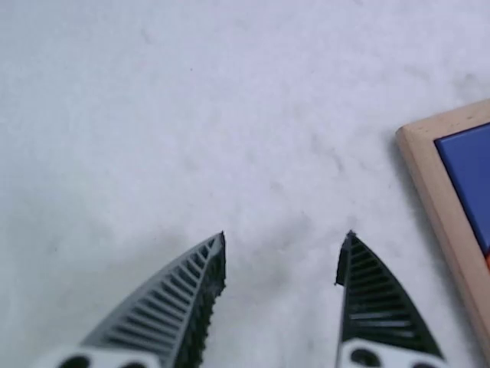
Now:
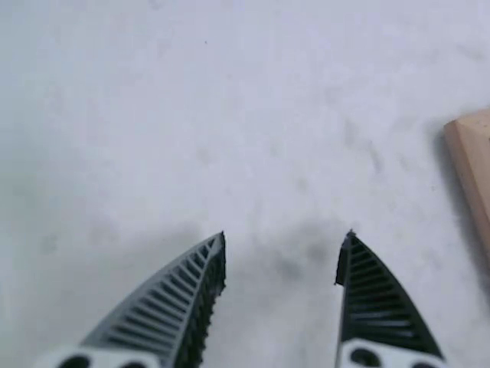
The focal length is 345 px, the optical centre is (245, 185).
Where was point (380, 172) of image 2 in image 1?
[343, 174]
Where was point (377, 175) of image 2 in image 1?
[340, 177]
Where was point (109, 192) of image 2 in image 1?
[107, 202]
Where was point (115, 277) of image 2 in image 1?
[112, 277]
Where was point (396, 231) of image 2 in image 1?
[359, 224]
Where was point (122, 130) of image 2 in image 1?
[119, 148]
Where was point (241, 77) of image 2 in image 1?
[221, 98]
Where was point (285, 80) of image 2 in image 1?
[259, 100]
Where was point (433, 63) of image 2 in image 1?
[384, 80]
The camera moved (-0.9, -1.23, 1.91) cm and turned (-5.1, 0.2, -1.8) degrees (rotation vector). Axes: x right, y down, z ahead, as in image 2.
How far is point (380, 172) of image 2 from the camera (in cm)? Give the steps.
Same point in image 1: (343, 174)
Lens distortion: small
Without the rotation = (343, 174) rotated by (5.1, -0.2, 1.8) degrees = (343, 146)
Disparity in x = 343 − 380 = -37 px
Pixels from centre = 343 − 245 = 98 px
Depth = (focal length × move right − pixels from centre × move ahead) ÷ disparity = (345 × (-0.9) − 98 × 1.91) ÷ (-37) = (-310.5 − 187.18) ÷ (-37) = -497.68 ÷ (-37) = 13.5 cm
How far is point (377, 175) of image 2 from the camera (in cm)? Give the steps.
Same point in image 1: (340, 177)
Lens distortion: small
Without the rotation = (340, 177) rotated by (5.1, -0.2, 1.8) degrees = (340, 149)
Disparity in x = 340 − 377 = -37 px
Pixels from centre = 340 − 245 = 95 px
Depth = (focal length × move right − pixels from centre × move ahead) ÷ disparity = (345 × (-0.9) − 95 × 1.91) ÷ (-37) = (-310.5 − 181.45) ÷ (-37) = -491.95 ÷ (-37) = 13.3 cm
